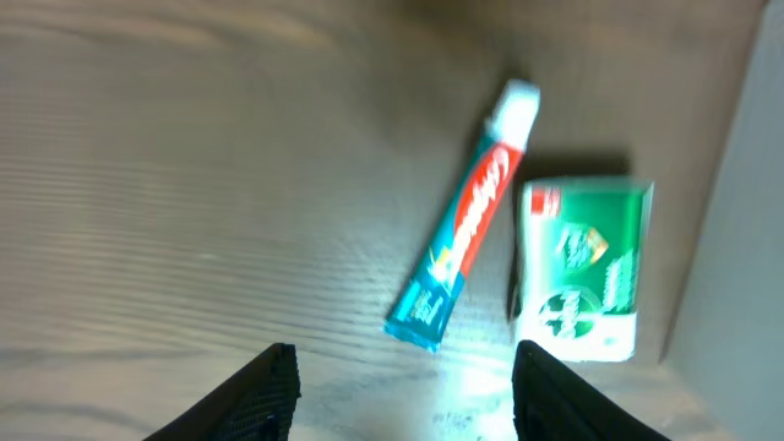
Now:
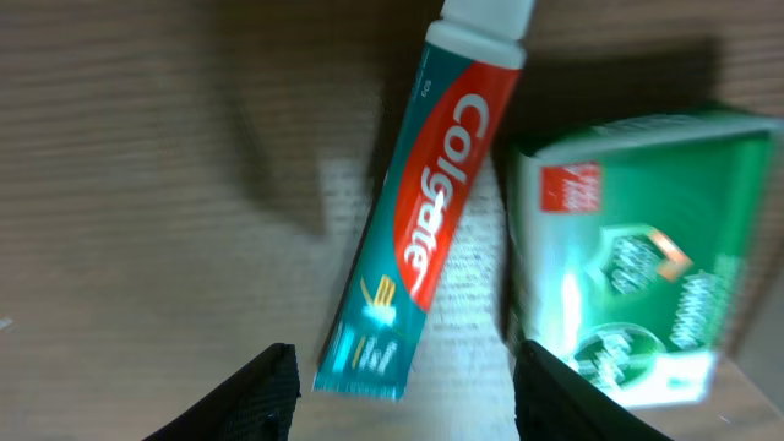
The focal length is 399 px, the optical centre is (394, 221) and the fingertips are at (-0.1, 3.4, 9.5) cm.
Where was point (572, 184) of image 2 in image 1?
[547, 199]
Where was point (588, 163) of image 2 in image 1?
[556, 188]
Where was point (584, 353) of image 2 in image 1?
[553, 302]
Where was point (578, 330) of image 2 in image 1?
[548, 288]
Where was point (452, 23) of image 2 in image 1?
[495, 122]
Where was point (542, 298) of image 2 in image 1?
[529, 266]
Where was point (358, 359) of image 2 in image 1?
[415, 310]
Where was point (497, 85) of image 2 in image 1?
[512, 152]
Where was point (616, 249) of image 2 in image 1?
[569, 237]
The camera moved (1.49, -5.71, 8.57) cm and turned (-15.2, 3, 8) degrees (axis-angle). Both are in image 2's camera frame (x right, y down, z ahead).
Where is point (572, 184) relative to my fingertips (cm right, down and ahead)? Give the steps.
Same point in image 1: (547, 199)
Lens distortion: small
Without the rotation = (547, 199) rotated by (15.2, -3, -8) degrees = (519, 69)
Shift in y = 69 - 184 = -115 px
Pixels from centre = 69 - 221 = -152 px
Depth = (focal length × move down - pixels from centre × move ahead) / shift = (399 × (-5.71) - (-152) × 8.57) / (-115) = (-2278.29 - (-1302.64)) / (-115) = -975.65 / (-115) = 8.5 cm
Right of the camera = (x - centre x) × depth / focal length = (572 - 394) × 8.5 / 399 = 3.8 cm
Down from the camera = (y - centre y) × depth / focal length = (184 - 221) × 8.5 / 399 = -0.8 cm
From the fingertips = (right, down, depth) - fingertips = (3.8, -0.8, 8.5) - (-0.1, 3.4, 9.5) = (3.9, -4.2, -1.0) cm
Would closing now pinch that exact spot? no
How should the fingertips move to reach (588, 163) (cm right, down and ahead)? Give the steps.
Same point in image 1: (556, 188)
Lens distortion: small
Without the rotation = (556, 188) rotated by (15.2, -3, -8) degrees = (528, 56)
Shift in y = 56 - 163 = -107 px
Pixels from centre = 56 - 221 = -165 px
Depth = (focal length × move down - pixels from centre × move ahead) / shift = (399 × (-5.71) - (-165) × 8.57) / (-107) = (-2278.29 - (-1414.05)) / (-107) = -864.24 / (-107) = 8.1 cm
Right of the camera = (x - centre x) × depth / focal length = (588 - 394) × 8.1 / 399 = 3.9 cm
Down from the camera = (y - centre y) × depth / focal length = (163 - 221) × 8.1 / 399 = -1.2 cm
From the fingertips = (right, down, depth) - fingertips = (3.9, -1.2, 8.1) - (-0.1, 3.4, 9.5) = (4.0, -4.6, -1.4) cm
Would closing now pinch that exact spot? no
